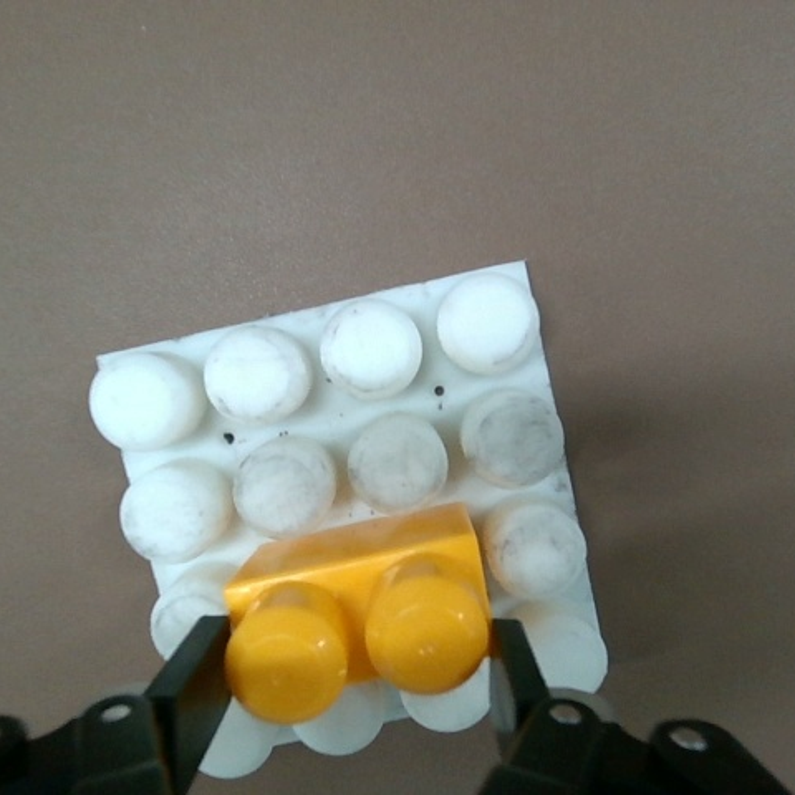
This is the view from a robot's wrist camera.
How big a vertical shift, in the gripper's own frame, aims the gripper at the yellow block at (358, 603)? 1.6cm up
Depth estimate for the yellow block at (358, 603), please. 15.2cm
